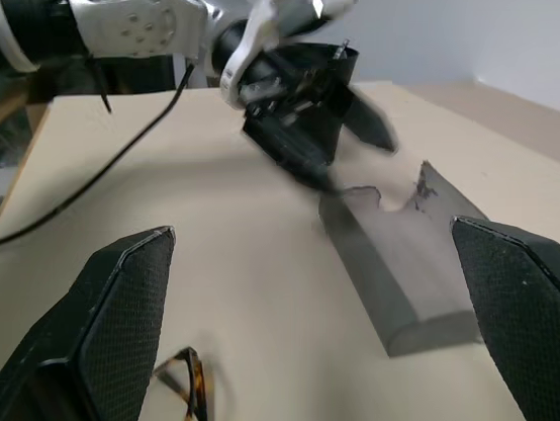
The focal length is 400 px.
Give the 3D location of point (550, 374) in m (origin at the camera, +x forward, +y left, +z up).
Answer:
(0.066, -0.045, -0.028)

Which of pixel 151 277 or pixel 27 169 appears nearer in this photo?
pixel 151 277

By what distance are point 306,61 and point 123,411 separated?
0.796 ft

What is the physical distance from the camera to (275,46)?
0.845 feet

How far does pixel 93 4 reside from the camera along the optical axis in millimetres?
247

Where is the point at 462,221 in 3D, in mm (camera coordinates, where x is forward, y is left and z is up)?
(99, -45, -3)

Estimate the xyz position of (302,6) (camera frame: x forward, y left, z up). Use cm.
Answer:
(22.7, -1.3, 11.7)

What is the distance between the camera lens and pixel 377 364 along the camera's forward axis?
0.696 feet

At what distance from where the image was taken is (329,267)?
27.9 centimetres

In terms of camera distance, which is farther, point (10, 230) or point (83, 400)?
point (10, 230)

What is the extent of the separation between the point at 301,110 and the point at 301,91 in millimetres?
19

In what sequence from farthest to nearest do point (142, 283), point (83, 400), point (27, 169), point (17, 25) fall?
point (27, 169), point (17, 25), point (142, 283), point (83, 400)

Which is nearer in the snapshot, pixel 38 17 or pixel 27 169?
pixel 38 17

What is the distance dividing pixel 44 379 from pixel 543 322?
0.261 ft

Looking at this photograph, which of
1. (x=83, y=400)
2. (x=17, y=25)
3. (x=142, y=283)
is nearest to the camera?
(x=83, y=400)

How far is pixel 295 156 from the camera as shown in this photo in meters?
0.225

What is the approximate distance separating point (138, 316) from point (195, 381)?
13.2cm

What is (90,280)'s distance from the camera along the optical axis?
0.067 m

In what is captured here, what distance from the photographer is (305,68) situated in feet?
0.848

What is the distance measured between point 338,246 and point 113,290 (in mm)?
231

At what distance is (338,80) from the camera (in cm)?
29.6

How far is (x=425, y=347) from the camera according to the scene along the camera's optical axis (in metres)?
0.213

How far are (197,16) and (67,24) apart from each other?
0.273 ft
